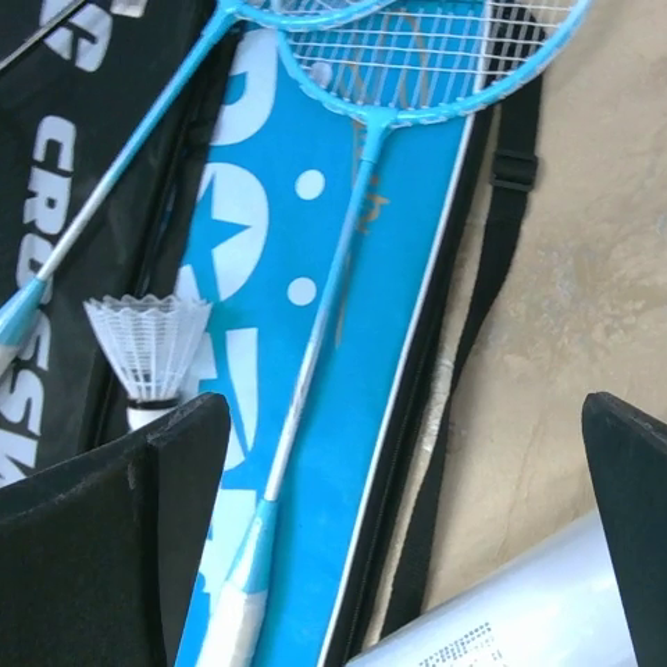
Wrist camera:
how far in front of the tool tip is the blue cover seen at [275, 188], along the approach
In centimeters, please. 20.5
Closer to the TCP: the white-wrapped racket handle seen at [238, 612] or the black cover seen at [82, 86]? white-wrapped racket handle
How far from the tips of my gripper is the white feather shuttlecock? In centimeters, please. 20.7
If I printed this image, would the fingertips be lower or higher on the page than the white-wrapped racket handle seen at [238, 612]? higher
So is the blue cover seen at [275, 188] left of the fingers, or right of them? left
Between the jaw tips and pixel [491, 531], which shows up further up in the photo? the jaw tips
